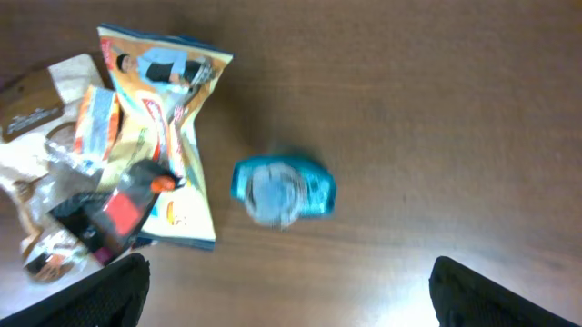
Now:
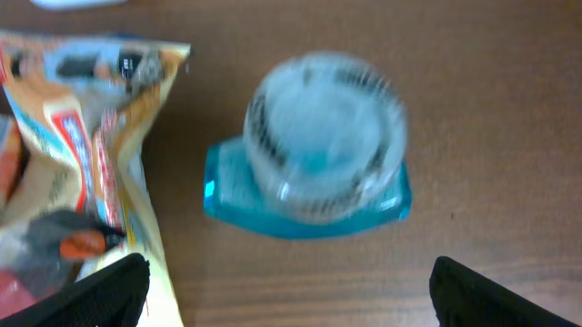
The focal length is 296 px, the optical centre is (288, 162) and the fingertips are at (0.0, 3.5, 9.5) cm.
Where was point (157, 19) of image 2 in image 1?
[209, 8]
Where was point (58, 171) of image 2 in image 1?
[142, 129]
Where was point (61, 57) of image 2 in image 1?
[149, 64]
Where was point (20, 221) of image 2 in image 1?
[121, 158]
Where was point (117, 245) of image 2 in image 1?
[181, 187]
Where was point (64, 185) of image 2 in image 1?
[146, 140]
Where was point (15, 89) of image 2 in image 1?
[118, 76]
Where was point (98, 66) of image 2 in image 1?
[172, 75]
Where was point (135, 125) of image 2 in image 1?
[192, 111]
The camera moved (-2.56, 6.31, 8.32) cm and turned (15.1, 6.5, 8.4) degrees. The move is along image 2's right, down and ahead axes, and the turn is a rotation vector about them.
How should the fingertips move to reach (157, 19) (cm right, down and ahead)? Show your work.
In image 1: (209, 8)
Lens distortion: small
Without the rotation = (209, 8) rotated by (-15.1, -6.5, -8.4) degrees = (165, 107)
Shift in y = 107 - 19 = 88 px
Pixels from centre = 107 - 162 = -55 px
Depth = (focal length · move down - pixels from centre · move ahead) / shift = (296 · 6.31 - (-55) · 8.32) / 88 = (1867.76 - (-457.6)) / 88 = 2325.36 / 88 = 26.4 cm
Right of the camera ≈ -11.8 cm
Down from the camera ≈ -13.0 cm
Offset = (right, down, depth) - fingertips = (-11.8, -13.0, 26.4) - (0.0, 3.5, 9.5) = (-11.8, -16.5, 16.9) cm
Would the fingertips close on that exact spot? no
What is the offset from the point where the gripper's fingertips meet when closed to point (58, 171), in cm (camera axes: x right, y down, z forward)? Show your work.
In image 1: (142, 129)
Lens distortion: small
Without the rotation = (142, 129) rotated by (-15.1, -6.5, -8.4) degrees = (97, 234)
Shift in y = 234 - 171 = 63 px
Pixels from centre = 234 - 162 = 72 px
Depth = (focal length · move down - pixels from centre · move ahead) / shift = (296 · 6.31 - 72 · 8.32) / 63 = (1867.76 - 599.04) / 63 = 1268.72 / 63 = 20.1 cm
Right of the camera ≈ -15.8 cm
Down from the camera ≈ 0.6 cm
Offset = (right, down, depth) - fingertips = (-15.8, 0.6, 20.1) - (0.0, 3.5, 9.5) = (-15.8, -2.9, 10.6) cm
Would the fingertips close on that exact spot? no
